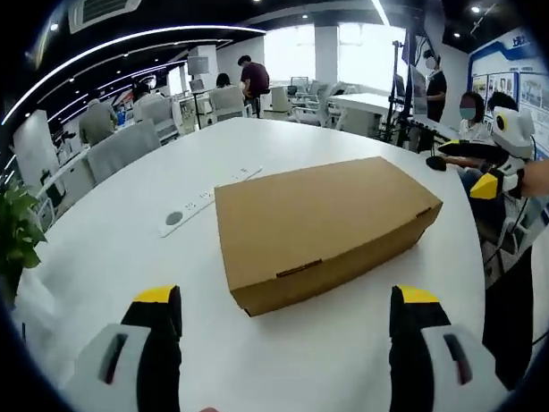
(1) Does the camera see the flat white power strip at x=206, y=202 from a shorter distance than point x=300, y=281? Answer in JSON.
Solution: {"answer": false}
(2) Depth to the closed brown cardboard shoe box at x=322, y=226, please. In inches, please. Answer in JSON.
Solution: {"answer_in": 7.3}
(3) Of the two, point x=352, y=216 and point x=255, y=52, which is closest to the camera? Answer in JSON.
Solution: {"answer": "point x=352, y=216"}
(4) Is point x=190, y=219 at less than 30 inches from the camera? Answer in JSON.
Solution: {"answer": true}
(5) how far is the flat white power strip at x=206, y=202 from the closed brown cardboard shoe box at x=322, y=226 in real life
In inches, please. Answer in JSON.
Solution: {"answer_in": 11.1}
